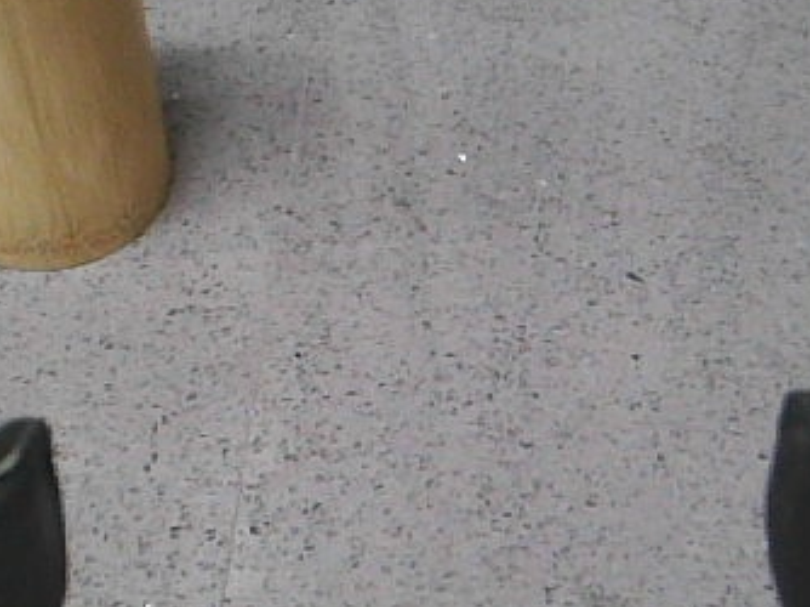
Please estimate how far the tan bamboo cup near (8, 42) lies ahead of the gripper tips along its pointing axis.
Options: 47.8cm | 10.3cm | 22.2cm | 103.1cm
22.2cm
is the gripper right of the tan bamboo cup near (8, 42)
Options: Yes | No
Yes
